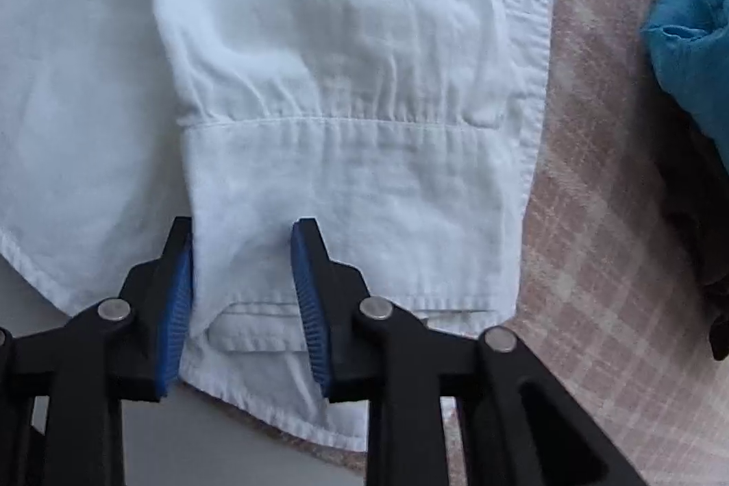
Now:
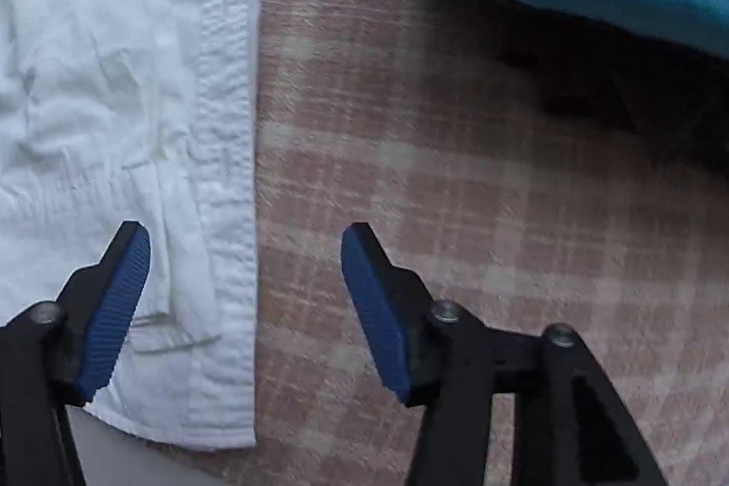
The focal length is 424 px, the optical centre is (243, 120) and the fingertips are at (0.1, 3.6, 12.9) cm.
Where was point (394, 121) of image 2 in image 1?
[603, 179]
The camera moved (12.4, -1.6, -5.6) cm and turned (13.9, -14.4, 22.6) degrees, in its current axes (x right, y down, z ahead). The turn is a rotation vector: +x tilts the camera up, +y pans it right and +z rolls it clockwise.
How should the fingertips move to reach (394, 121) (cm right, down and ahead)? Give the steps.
In image 1: (603, 179)
Lens distortion: too large to triangulate
Depth by eye ≈ 13.8 cm
Right of the camera ≈ 5.2 cm
Down from the camera ≈ 0.0 cm
From the fingertips = (right, down, depth) − fingertips = (5.2, 0.0, 13.8) − (0.1, 3.6, 12.9) = (5.1, -3.6, 0.9) cm
If I closed now, would that point be between the fingertips? no
